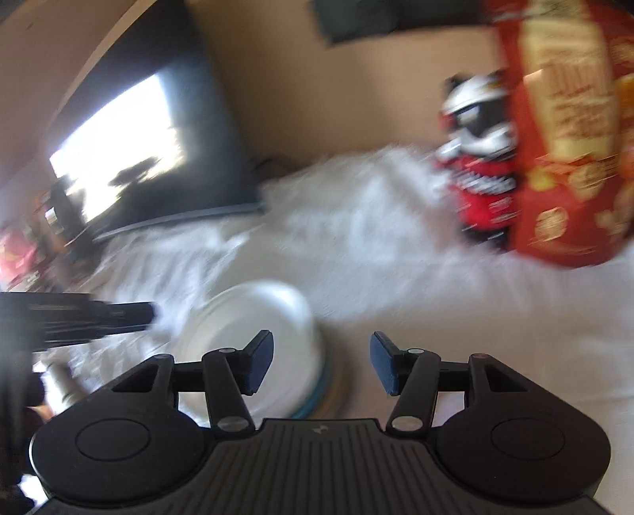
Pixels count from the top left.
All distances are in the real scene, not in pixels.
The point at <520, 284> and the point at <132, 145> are 70.7 centimetres apart.
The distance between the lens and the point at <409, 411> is 6.2 centimetres.
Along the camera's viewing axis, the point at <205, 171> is 45.6 centimetres out.
